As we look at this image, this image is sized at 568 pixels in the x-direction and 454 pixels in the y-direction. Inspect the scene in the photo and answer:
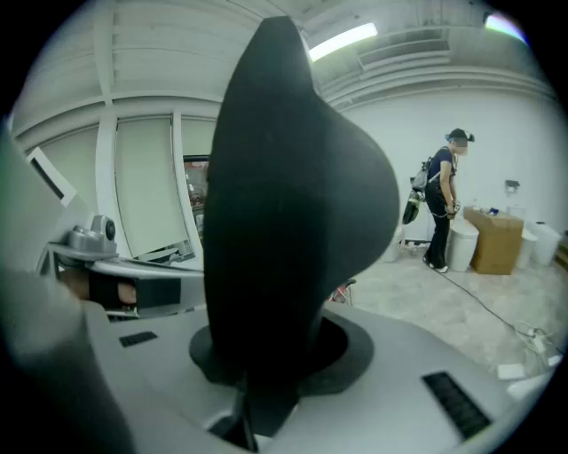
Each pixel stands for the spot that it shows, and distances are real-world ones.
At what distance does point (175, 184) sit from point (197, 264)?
108.3 cm

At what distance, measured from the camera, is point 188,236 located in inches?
58.88

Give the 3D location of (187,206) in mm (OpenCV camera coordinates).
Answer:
(-1201, -265, 1430)

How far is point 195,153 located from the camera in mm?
1581

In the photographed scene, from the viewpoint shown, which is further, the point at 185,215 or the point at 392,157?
the point at 392,157

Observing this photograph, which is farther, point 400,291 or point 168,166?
point 168,166

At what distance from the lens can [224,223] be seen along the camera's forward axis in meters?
0.045

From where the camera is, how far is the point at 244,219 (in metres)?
0.046

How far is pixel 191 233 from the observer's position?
4.861ft

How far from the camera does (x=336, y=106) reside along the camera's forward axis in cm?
190.5

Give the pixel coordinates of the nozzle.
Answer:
(288, 214)

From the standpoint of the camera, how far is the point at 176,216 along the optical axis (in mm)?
1437

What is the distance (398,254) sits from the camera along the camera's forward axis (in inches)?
60.08

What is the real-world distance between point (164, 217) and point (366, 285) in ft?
8.113

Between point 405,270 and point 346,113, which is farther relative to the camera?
point 346,113

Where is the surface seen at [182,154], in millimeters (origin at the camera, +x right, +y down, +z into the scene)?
(-1295, -922, 1321)

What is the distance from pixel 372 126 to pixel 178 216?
322.7 cm

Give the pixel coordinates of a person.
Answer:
[440, 207]

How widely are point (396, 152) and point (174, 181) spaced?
3247mm
